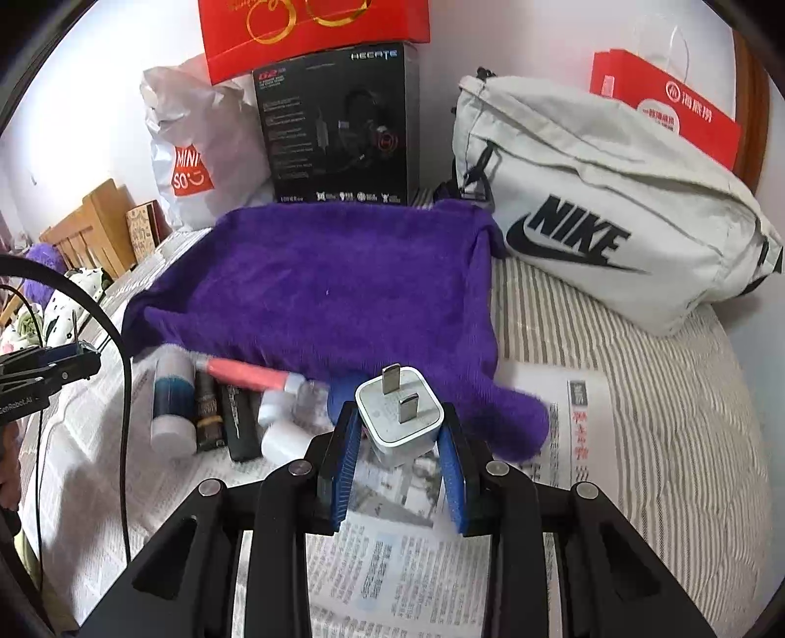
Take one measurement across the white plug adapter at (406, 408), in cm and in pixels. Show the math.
True span ≈ 2.7 cm
Edges: (367, 432), (434, 393)
Apparent span = √((434 - 367)² + (432 - 393)²) = 78 px
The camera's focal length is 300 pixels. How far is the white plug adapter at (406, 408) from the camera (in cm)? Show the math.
Depth = focal length × true span / apparent span = 300 × 2.7 / 78 = 10.4 cm
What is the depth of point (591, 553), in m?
0.04
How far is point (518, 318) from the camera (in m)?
0.24
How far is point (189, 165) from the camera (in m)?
0.29
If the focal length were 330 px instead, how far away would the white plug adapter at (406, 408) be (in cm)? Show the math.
Depth = focal length × true span / apparent span = 330 × 2.7 / 78 = 11.4 cm
